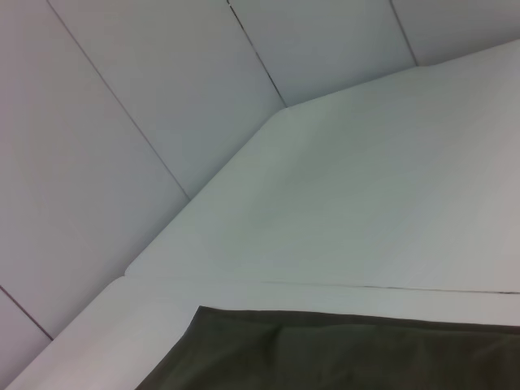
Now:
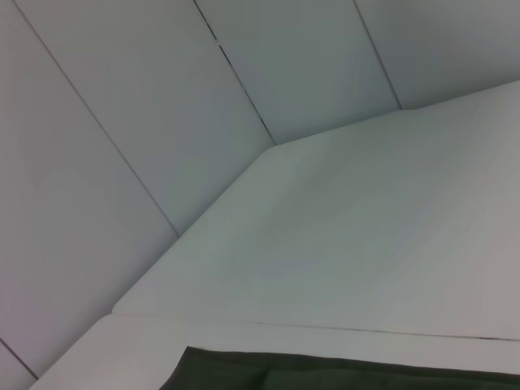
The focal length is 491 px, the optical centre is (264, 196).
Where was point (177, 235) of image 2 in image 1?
[187, 198]
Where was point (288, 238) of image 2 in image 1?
[299, 198]
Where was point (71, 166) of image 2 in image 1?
[79, 128]
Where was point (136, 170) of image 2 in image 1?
[145, 132]
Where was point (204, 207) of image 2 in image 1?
[214, 171]
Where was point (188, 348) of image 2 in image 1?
[200, 307]
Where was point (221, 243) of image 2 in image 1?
[232, 205]
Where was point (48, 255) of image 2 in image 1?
[59, 218]
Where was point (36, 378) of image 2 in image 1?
[51, 338]
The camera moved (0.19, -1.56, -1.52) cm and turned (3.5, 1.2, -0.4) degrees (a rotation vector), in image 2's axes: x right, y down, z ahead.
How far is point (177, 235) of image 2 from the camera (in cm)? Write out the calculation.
Match in image 1: (187, 198)
Lens distortion: small
Corrected for the turn = (187, 198) rotated by (-3.5, -1.2, 0.4) degrees = (176, 228)
Disparity in y = 228 - 235 = -7 px, too small to triangulate
Depth ~ 107.1 cm
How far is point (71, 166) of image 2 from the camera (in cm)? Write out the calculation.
Match in image 1: (79, 128)
Lens distortion: small
Corrected for the turn = (79, 128) rotated by (-3.5, -1.2, 0.4) degrees = (69, 157)
Disparity in y = 157 - 166 = -9 px, too small to triangulate
Depth ~ 91.9 cm
